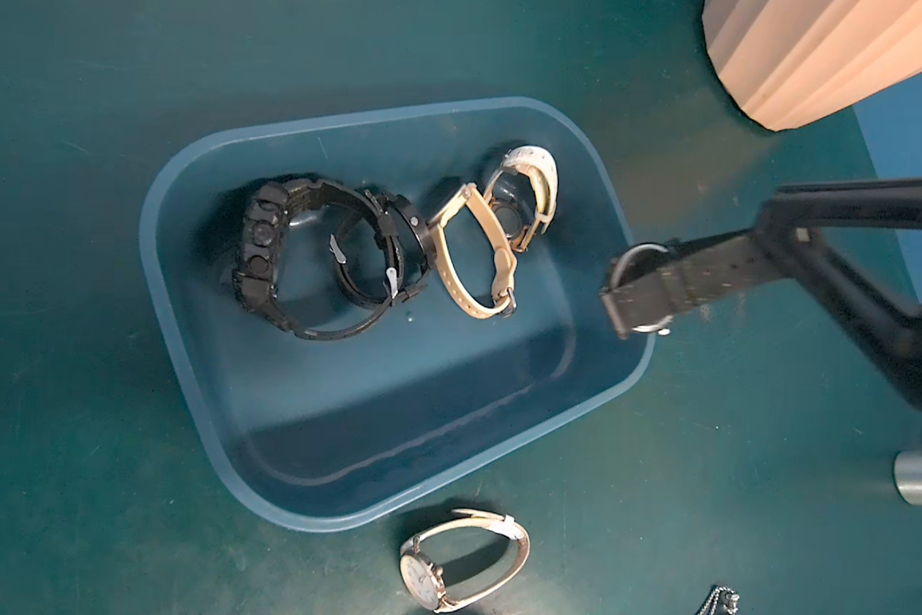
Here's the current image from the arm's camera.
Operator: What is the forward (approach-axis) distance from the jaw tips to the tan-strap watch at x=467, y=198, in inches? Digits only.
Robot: 8.8
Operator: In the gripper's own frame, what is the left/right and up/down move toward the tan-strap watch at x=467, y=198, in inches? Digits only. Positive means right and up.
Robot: (0.2, 1.0)
